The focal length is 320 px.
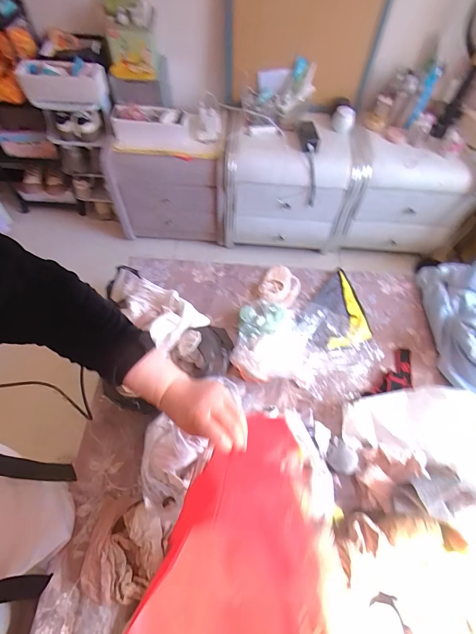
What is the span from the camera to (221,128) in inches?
50.13

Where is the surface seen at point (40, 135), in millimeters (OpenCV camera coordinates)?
(-787, -725, 1286)

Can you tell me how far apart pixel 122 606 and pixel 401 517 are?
1.836 ft

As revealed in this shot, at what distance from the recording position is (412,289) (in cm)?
103.0

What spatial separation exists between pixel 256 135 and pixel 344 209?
17.92 inches

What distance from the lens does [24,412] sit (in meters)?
0.700

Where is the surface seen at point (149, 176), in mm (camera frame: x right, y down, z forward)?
(-349, -551, 1269)

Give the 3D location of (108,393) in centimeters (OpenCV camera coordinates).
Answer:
(-27.8, 16.4, 69.2)

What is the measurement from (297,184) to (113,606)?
129.9cm

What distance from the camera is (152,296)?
748mm

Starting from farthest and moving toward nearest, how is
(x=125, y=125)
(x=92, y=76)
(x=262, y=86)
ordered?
1. (x=262, y=86)
2. (x=125, y=125)
3. (x=92, y=76)

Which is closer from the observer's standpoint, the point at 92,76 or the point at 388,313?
the point at 388,313

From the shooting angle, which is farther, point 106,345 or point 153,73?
point 153,73

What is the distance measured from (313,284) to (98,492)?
0.803 m

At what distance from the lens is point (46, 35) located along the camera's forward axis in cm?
120.1

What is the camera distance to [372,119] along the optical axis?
4.249ft

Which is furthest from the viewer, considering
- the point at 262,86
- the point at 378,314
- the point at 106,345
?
the point at 262,86

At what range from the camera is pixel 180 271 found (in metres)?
1.034

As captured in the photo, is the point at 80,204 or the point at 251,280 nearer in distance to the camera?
the point at 251,280

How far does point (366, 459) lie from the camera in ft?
2.381

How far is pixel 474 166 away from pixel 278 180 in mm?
841

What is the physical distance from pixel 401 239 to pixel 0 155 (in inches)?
70.80

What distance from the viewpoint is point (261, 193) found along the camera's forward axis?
1.271 metres
